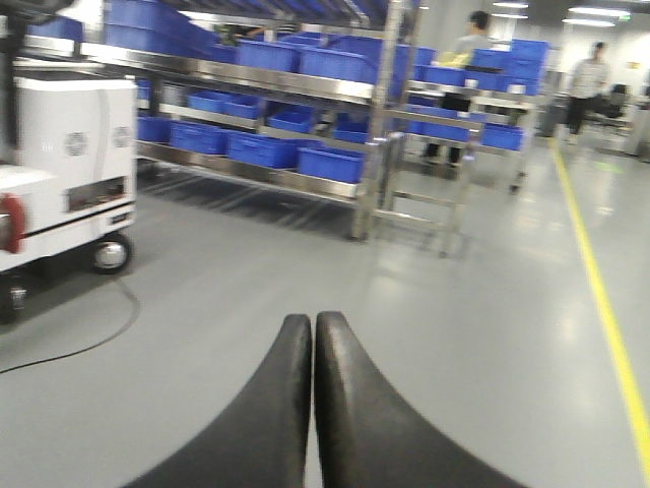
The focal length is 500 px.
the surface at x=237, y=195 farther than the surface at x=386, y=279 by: 1.05 meters
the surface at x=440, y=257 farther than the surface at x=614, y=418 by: 1.19 meters
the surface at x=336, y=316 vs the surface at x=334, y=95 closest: the surface at x=336, y=316
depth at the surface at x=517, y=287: 2.57 meters
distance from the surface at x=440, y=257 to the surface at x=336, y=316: 2.82 meters
